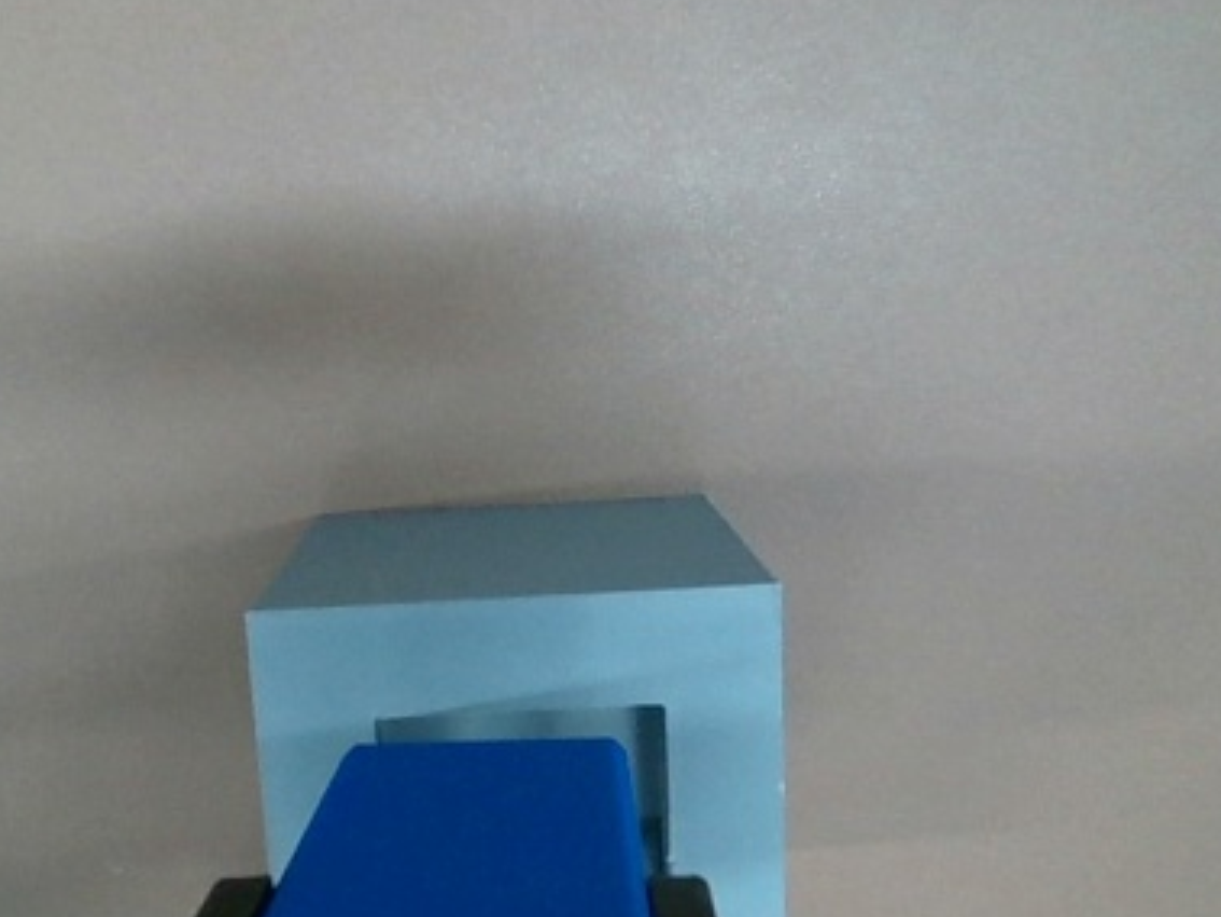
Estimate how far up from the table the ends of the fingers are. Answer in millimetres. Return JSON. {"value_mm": 143}
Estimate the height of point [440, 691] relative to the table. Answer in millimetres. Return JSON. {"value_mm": 78}
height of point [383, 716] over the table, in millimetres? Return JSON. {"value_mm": 79}
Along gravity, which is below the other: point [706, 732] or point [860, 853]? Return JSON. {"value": "point [860, 853]"}
